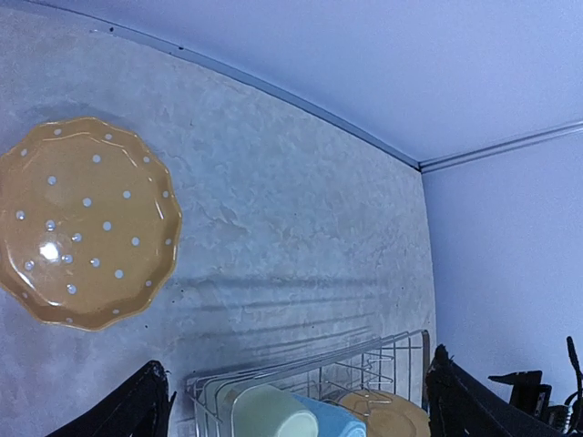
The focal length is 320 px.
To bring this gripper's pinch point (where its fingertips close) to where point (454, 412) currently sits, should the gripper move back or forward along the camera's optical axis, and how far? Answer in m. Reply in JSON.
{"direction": "back", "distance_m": 0.020}

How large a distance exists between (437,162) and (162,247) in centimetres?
85.2

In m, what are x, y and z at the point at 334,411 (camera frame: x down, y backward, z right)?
(0.201, -0.292, 0.044)

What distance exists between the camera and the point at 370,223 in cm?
61.6

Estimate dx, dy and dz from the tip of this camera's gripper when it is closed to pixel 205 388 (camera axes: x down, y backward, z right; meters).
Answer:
(0.113, -0.181, -0.085)

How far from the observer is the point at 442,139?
2.513ft

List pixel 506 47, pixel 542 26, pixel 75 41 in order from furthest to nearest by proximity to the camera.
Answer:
1. pixel 506 47
2. pixel 542 26
3. pixel 75 41

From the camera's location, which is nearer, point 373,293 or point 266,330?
point 266,330

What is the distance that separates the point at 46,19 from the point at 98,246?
26.8 cm

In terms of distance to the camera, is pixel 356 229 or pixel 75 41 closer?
pixel 75 41

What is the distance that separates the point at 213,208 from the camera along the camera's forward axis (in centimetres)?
37.0

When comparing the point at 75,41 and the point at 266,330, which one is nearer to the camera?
the point at 75,41

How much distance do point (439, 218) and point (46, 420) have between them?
99.0 cm

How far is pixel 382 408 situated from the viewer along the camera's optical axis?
382mm

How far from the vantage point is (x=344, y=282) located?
52.4 cm

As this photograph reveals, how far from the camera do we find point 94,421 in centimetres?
5.6

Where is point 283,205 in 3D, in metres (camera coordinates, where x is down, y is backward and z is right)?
(-0.020, -0.454, -0.012)

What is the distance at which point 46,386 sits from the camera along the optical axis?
0.199 m

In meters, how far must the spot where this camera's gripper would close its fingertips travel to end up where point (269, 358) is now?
0.318

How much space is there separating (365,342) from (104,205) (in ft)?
1.556

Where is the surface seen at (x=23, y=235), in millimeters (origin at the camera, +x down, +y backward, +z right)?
(14, -206, -229)

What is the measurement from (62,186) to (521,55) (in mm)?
651

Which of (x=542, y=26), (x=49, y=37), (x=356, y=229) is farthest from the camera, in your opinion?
(x=356, y=229)

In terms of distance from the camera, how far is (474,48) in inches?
15.59

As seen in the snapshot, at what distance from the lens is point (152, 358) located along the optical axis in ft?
0.923

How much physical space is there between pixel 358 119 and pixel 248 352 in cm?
51.4

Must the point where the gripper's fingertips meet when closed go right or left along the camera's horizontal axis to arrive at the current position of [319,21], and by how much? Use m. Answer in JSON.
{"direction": "right", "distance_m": 0.034}
